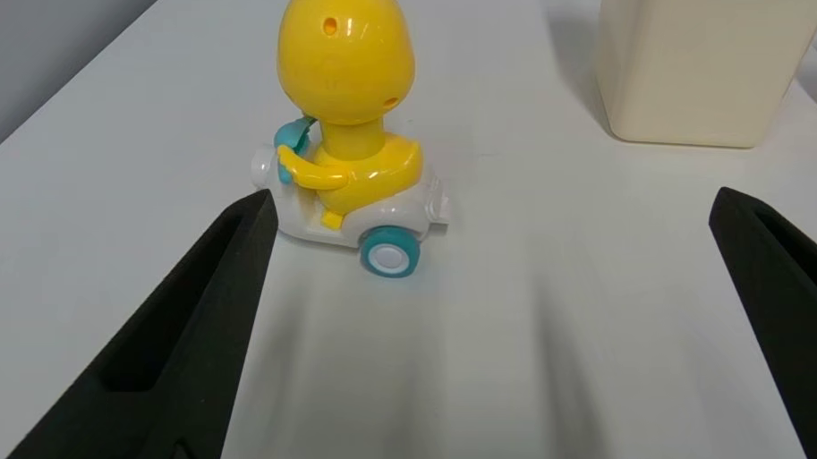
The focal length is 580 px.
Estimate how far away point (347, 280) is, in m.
0.253
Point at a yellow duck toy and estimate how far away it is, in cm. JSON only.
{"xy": [344, 36], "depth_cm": 19.9}
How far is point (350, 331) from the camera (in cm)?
23.2
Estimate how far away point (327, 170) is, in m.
0.236
